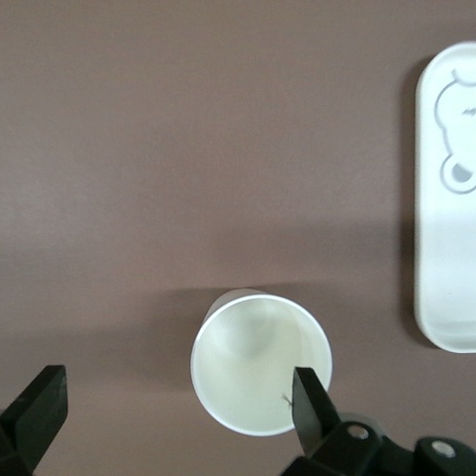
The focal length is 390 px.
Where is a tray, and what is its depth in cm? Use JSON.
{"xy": [468, 86], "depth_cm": 27.9}
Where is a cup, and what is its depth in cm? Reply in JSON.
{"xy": [256, 334], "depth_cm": 28.5}
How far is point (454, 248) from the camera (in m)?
0.285
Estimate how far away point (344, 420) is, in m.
0.109
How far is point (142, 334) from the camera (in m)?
0.287
